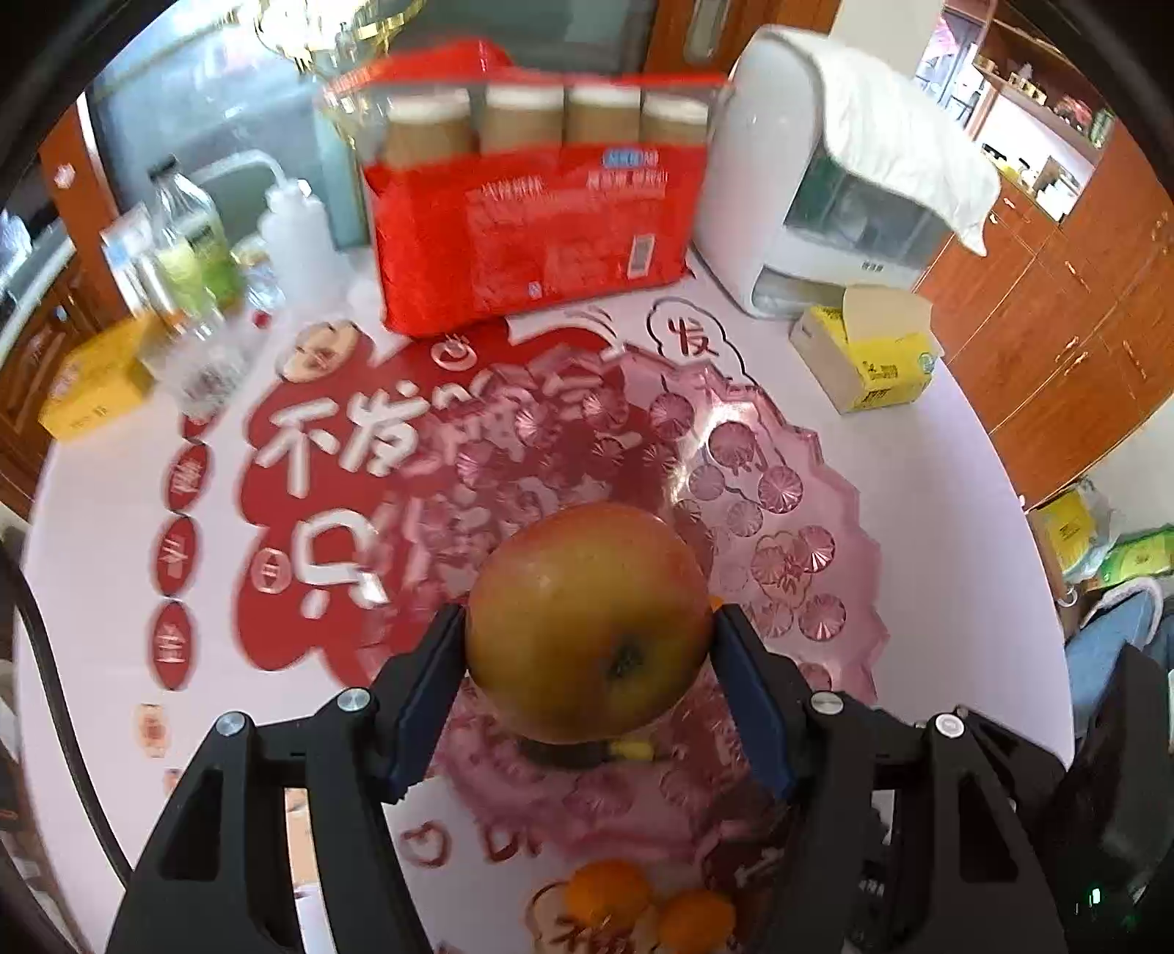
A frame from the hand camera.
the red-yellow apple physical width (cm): 5.9
